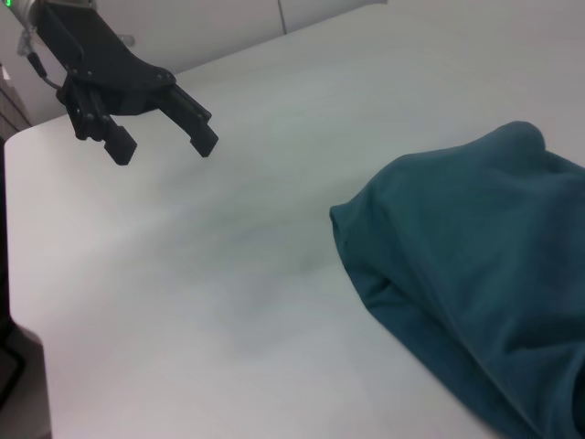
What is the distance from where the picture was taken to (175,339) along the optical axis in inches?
15.92

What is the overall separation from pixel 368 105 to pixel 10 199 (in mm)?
408

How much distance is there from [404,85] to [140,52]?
0.385 metres

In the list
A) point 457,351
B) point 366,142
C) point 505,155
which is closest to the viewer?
point 457,351

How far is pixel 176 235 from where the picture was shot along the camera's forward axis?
502 mm

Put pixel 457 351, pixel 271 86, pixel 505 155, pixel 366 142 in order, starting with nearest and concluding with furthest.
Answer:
pixel 457 351 < pixel 505 155 < pixel 366 142 < pixel 271 86

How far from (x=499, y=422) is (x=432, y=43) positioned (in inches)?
20.75

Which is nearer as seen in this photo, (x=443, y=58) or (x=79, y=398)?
(x=79, y=398)

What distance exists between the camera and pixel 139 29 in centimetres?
76.9

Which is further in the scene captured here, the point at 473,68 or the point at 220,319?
the point at 473,68

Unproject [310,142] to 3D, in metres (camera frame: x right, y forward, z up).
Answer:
(0.012, 0.583, 0.083)

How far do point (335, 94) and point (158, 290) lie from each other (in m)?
0.330

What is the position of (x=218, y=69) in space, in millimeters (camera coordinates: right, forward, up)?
(-112, 785, 213)

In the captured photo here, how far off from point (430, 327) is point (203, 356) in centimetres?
15.7

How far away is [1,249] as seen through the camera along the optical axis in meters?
0.669

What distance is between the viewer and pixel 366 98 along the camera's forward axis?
63.4 centimetres

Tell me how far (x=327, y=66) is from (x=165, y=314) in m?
0.425

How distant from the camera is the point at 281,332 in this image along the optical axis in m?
0.391

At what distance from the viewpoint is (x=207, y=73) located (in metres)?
0.784

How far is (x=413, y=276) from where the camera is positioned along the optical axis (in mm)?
389

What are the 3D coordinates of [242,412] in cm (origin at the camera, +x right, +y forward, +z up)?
(-3.5, 34.7, -12.0)

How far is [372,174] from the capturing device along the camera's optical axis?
1.692 feet
